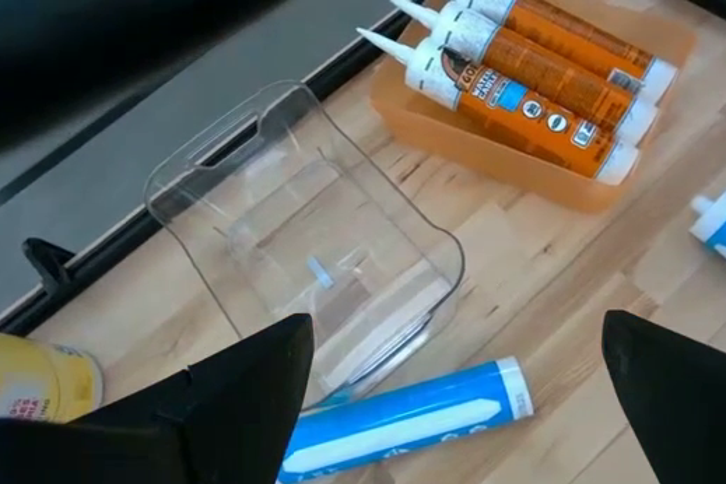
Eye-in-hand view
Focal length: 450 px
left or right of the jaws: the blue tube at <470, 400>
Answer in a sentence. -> To grasp the blue tube at <470, 400>, the jaws have to slide right.
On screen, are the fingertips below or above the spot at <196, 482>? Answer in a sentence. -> The fingertips appear above the spot at <196, 482> in the shot.
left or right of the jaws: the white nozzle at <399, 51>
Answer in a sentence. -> To grasp the white nozzle at <399, 51>, the jaws have to slide left.
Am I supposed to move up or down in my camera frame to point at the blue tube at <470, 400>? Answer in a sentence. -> To point right at the blue tube at <470, 400>, the image-frame shift for the gripper is down.
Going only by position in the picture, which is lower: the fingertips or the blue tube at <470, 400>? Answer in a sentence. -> In the picture, the blue tube at <470, 400> appears lower than the fingertips.
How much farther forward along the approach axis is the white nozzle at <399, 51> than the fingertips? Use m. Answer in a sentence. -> Along where the gripper points, the separation between its tips and the white nozzle at <399, 51> is 0.382 m.
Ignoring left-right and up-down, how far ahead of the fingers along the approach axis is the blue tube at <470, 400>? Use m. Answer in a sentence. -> To be level with the blue tube at <470, 400>, the gripper must still advance 0.184 m.
